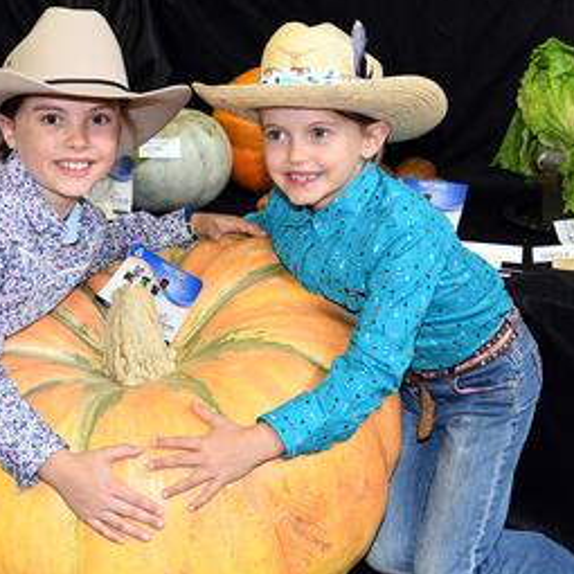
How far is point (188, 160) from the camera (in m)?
3.053
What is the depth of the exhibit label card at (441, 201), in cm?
296.3
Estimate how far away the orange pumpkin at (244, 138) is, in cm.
324.8
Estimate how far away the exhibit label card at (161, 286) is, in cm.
231.8
